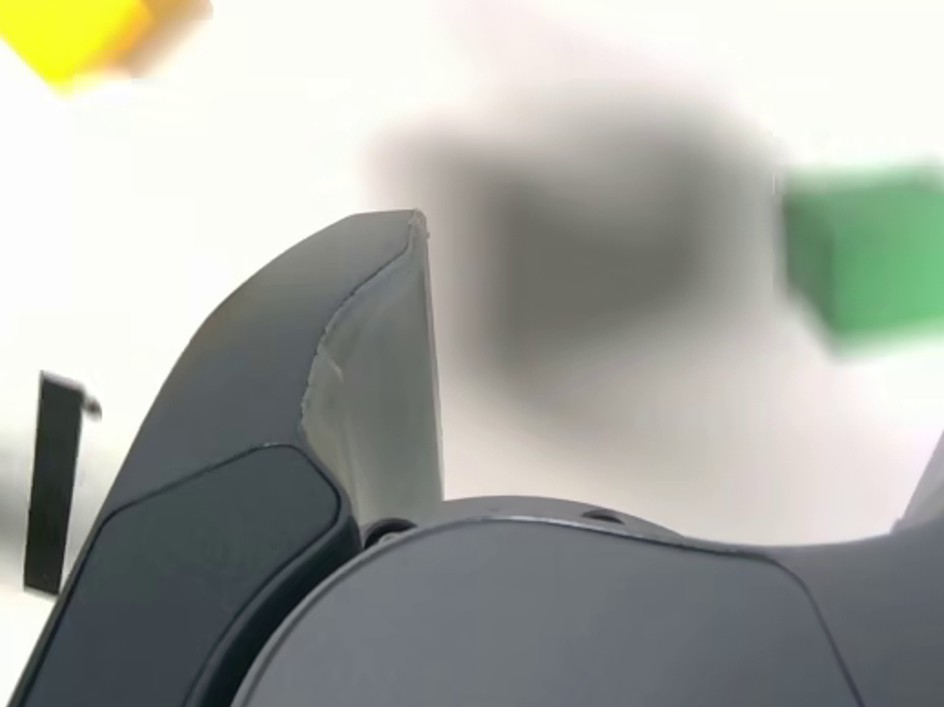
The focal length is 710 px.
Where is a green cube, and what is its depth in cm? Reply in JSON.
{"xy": [886, 250], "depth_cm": 20.0}
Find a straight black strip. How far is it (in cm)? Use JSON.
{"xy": [61, 399], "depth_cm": 30.8}
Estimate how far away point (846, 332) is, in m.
0.210
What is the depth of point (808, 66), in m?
0.213
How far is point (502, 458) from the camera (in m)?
0.297
